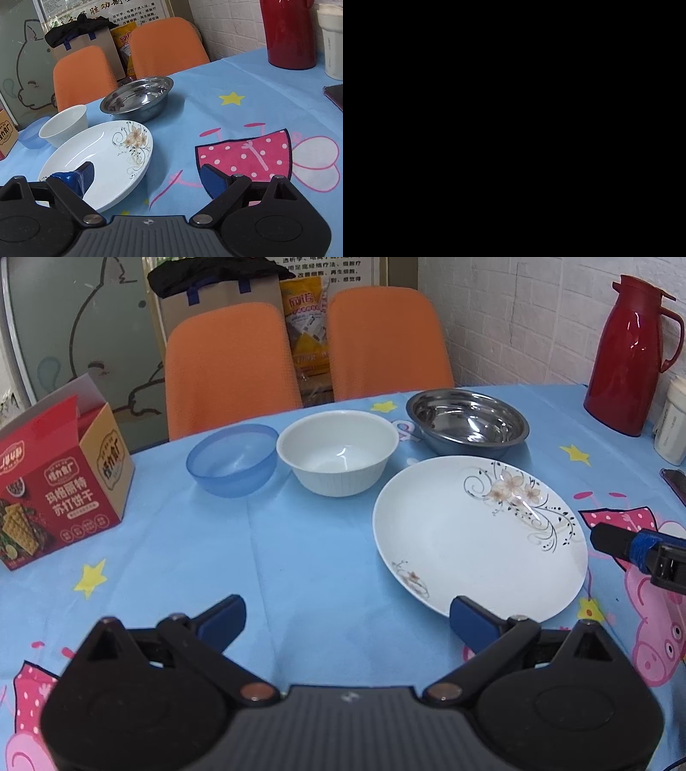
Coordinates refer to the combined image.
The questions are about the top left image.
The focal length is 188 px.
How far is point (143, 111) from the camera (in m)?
0.301
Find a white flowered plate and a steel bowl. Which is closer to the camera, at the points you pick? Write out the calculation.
White flowered plate: pixel (104, 154), depth ≈ 28.1 cm
Steel bowl: pixel (139, 99), depth ≈ 37.3 cm
Depths: 28.1 < 37.3
Closer: white flowered plate
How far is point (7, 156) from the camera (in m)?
0.410
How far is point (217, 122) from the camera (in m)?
0.261
